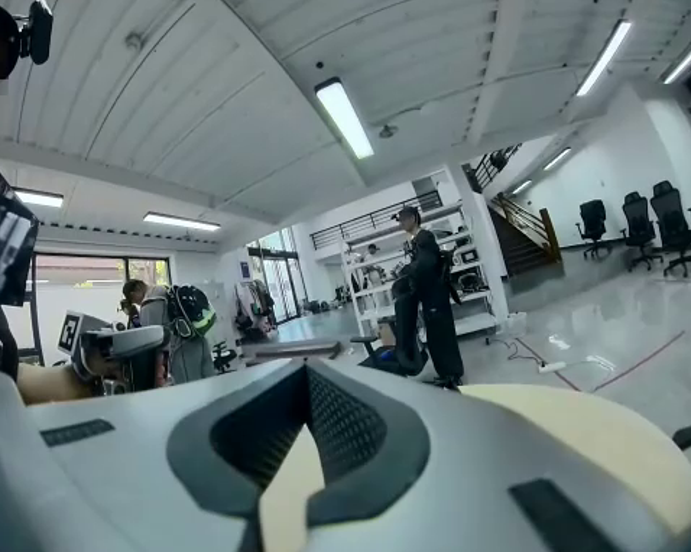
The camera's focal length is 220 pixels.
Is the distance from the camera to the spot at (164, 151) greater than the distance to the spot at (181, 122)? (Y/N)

Y

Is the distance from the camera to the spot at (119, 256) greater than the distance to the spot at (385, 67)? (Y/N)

Y

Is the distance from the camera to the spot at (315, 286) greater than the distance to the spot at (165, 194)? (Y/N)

Y

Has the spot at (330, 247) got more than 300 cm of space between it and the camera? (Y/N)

Y

